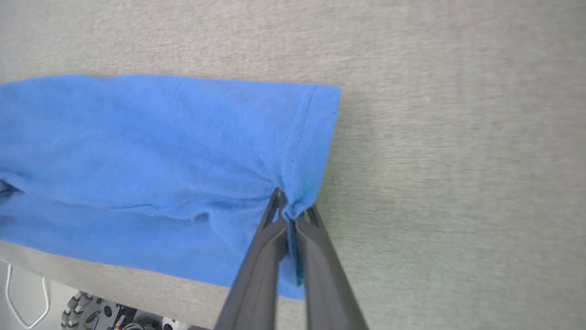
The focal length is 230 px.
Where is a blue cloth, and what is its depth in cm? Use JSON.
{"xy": [147, 158], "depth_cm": 14.1}
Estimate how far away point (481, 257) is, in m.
0.113
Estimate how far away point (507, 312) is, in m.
0.111
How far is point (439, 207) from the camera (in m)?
0.116
